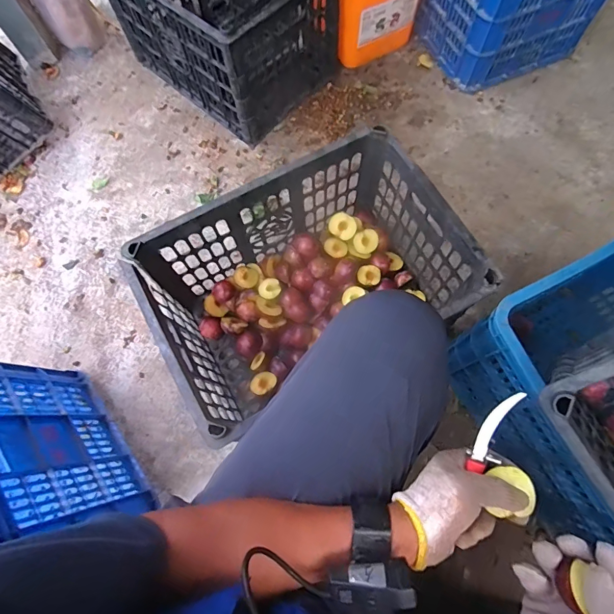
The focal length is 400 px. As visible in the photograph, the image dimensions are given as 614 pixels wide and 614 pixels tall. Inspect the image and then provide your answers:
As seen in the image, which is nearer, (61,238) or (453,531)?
(453,531)

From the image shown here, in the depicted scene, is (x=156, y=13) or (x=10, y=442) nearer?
(x=10, y=442)

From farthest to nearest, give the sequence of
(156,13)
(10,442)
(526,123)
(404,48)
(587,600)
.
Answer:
(404,48) > (526,123) > (156,13) > (10,442) > (587,600)

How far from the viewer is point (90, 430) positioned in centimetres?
72.1

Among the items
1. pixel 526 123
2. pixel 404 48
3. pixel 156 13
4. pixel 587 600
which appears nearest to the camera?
pixel 587 600

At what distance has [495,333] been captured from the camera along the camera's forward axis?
22.47 inches

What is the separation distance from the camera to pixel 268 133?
1010mm

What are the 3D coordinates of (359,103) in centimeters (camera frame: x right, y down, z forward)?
(13.8, -53.6, 104.2)

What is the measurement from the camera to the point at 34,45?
104.7 centimetres

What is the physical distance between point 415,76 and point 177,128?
0.652 meters

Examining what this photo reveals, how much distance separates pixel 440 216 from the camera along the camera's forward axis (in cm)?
64.4

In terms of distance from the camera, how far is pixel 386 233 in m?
0.834

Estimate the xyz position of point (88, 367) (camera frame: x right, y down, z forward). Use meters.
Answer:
(-0.465, 0.128, 0.841)

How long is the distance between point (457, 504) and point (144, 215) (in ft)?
2.923

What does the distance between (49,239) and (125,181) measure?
22.7cm

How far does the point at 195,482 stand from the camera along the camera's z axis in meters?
0.786

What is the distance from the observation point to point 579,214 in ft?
3.095

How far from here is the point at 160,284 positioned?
694mm

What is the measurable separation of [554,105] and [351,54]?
54.0 centimetres

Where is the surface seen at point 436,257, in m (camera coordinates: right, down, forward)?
(0.233, -0.089, 0.711)

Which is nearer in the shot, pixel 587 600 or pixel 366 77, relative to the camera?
pixel 587 600

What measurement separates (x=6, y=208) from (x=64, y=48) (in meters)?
0.490

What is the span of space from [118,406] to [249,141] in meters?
0.694
